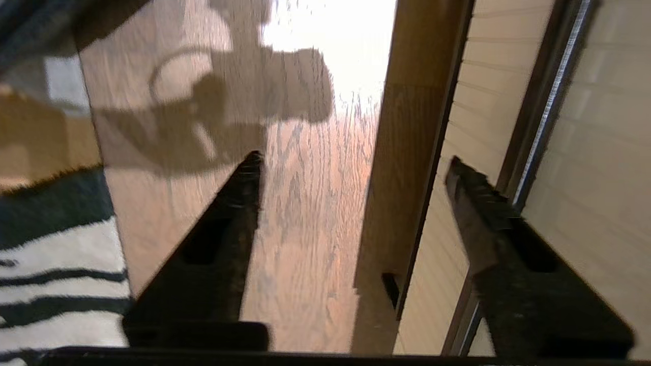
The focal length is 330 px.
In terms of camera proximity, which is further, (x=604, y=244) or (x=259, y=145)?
(x=259, y=145)

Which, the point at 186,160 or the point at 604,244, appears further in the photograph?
the point at 186,160

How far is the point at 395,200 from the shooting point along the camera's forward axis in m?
0.53

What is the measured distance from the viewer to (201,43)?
16.20 inches

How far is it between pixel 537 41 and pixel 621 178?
0.356ft

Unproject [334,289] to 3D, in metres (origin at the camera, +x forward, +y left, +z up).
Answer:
(0.598, -0.015, -0.196)

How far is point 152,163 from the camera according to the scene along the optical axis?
0.46m

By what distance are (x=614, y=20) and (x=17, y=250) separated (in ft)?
2.37

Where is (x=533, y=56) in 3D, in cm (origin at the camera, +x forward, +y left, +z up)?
(21.8, -13.8, 8.4)

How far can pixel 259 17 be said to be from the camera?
0.41 m

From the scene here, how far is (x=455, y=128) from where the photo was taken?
34.5 centimetres

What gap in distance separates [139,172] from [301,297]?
0.34 meters

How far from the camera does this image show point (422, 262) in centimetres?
41.4

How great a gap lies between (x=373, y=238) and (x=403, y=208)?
0.07 metres

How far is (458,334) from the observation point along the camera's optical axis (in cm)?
28.0

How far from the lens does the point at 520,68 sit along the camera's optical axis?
0.23 meters

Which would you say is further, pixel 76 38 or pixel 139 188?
pixel 139 188
